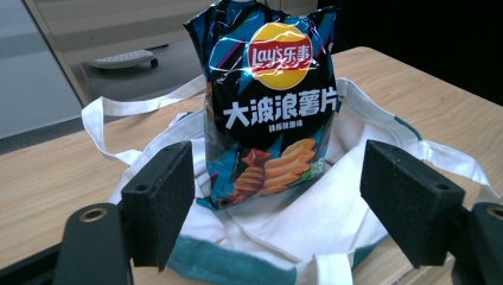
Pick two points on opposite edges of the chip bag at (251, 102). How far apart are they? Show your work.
Real size ≈ 12.5 cm
Edges: (205, 106), (337, 96)
Size in pixels = sqrt((337 - 205)^2 + (106 - 96)^2) = 132 px
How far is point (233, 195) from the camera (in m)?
0.257
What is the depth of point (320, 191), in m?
0.264
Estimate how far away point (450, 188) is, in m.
0.067
